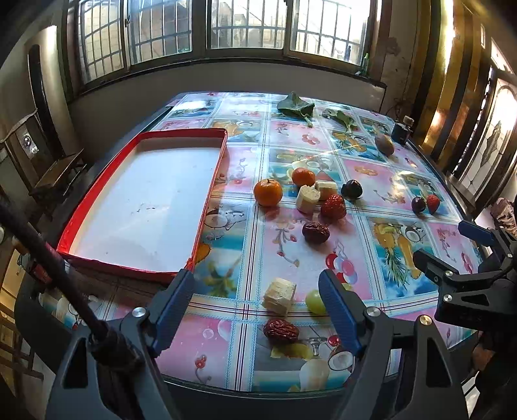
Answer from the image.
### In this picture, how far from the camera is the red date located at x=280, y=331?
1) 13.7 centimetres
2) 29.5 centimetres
1)

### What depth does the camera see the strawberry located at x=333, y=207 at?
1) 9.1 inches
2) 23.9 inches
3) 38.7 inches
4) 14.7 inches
1)

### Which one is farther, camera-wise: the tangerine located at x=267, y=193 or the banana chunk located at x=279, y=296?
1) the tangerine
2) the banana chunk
1)

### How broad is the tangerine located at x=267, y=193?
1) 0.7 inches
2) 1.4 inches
2)

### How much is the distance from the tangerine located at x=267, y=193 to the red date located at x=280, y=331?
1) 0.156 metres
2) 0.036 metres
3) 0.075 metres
1)

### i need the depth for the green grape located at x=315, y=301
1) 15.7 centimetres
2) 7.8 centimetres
1)

